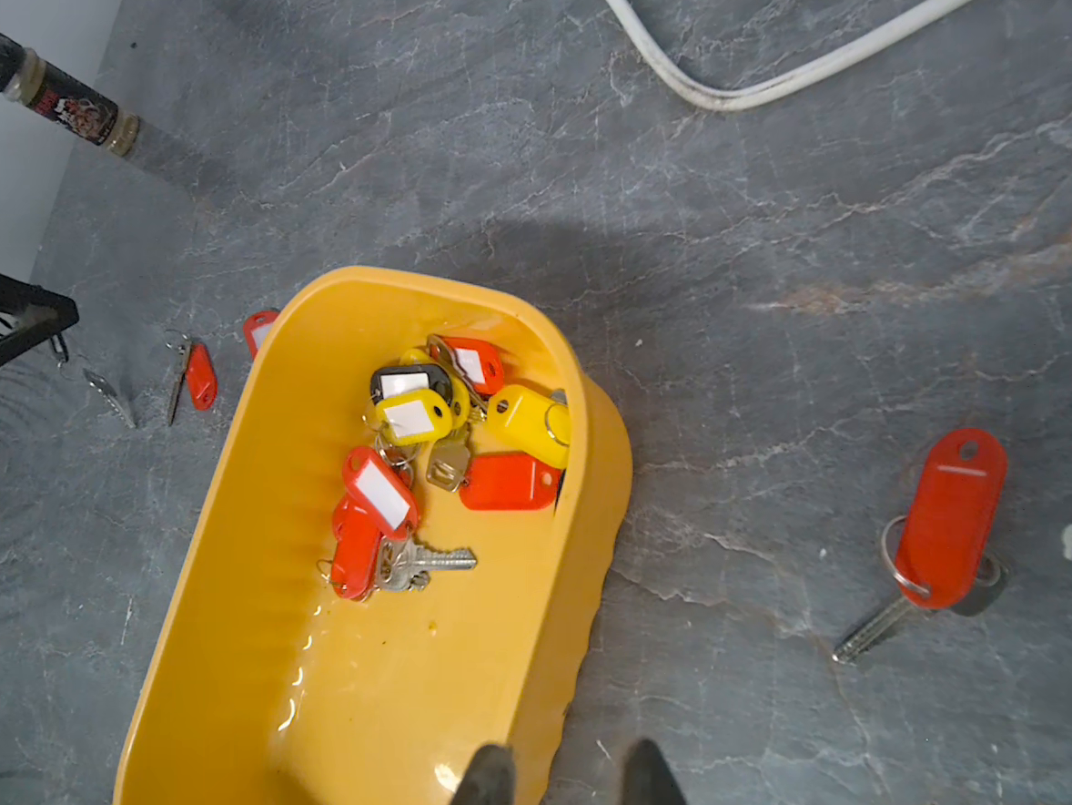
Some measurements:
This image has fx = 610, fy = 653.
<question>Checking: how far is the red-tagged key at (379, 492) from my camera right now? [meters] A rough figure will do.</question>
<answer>About 0.27 m</answer>
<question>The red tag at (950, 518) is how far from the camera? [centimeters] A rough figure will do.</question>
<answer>About 17 cm</answer>
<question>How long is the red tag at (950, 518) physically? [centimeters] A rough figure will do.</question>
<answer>About 5 cm</answer>
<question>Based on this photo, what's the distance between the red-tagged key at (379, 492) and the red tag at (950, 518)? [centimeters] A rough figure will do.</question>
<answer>About 22 cm</answer>
